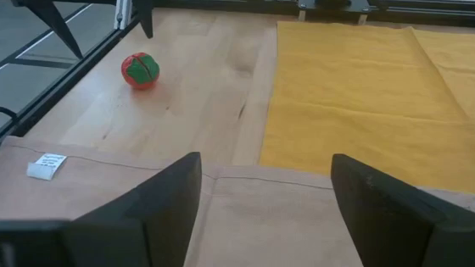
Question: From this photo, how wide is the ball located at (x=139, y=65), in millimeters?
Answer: ~44 millimeters

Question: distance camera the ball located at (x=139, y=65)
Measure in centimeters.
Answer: ~32.9 centimeters

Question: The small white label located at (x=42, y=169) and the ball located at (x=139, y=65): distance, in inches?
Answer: ~5.9 inches

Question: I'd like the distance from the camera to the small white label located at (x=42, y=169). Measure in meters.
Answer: ~0.260 meters

